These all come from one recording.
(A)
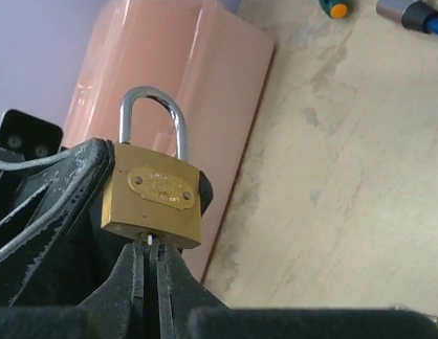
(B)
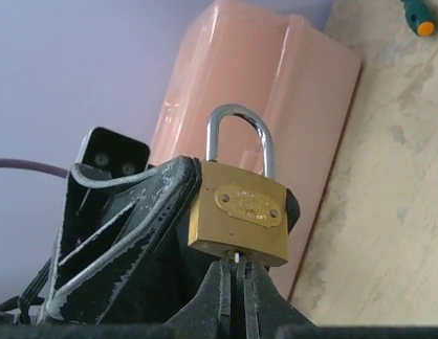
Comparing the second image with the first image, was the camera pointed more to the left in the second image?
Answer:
Yes.
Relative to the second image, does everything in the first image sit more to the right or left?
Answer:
Left.
